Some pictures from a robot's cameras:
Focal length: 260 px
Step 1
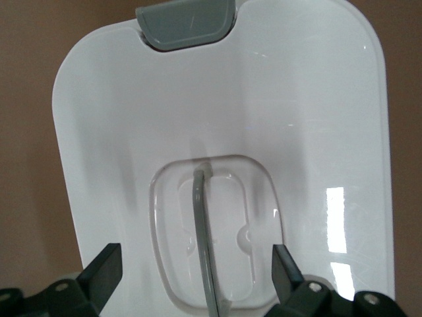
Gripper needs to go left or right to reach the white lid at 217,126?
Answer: right
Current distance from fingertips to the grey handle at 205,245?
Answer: around 22 millimeters
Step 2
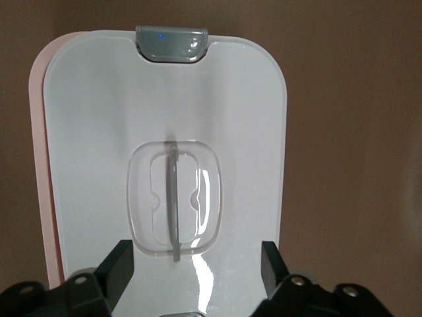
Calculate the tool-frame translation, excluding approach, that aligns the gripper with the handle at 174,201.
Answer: 28 millimeters to the left, then 13 millimeters up
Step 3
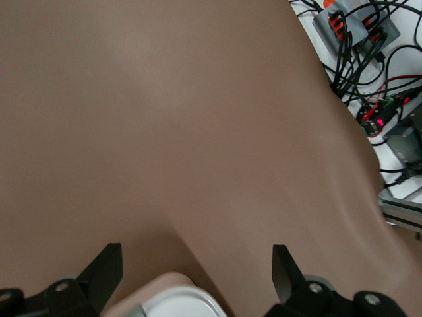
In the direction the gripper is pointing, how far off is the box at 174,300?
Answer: around 183 millimeters
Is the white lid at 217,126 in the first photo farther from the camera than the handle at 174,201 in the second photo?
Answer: no
